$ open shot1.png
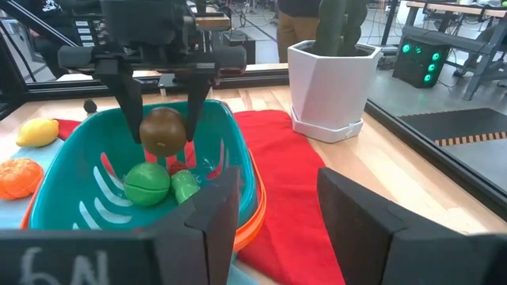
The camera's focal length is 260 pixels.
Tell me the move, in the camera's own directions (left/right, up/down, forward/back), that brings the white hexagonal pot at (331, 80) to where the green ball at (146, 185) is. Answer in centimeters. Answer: left: 23.1 cm, down: 13.8 cm and back: 9.1 cm
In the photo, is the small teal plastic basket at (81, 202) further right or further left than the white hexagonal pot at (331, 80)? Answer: left
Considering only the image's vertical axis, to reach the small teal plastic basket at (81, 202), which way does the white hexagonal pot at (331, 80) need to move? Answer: down
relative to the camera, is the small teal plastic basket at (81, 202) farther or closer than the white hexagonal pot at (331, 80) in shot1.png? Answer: closer
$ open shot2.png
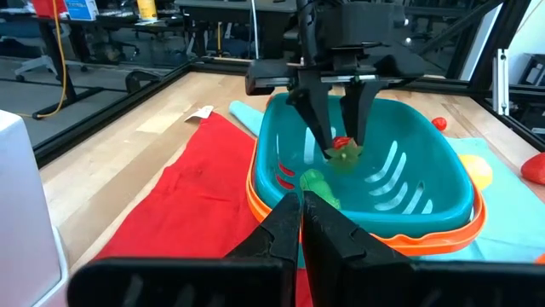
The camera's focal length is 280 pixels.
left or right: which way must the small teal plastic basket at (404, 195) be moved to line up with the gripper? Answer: left
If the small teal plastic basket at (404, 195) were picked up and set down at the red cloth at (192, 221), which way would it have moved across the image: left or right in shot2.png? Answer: left
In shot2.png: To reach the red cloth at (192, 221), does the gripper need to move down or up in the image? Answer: down
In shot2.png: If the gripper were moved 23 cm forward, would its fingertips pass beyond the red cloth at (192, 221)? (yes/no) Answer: yes
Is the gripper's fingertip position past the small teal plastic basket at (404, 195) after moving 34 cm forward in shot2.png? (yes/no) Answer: yes
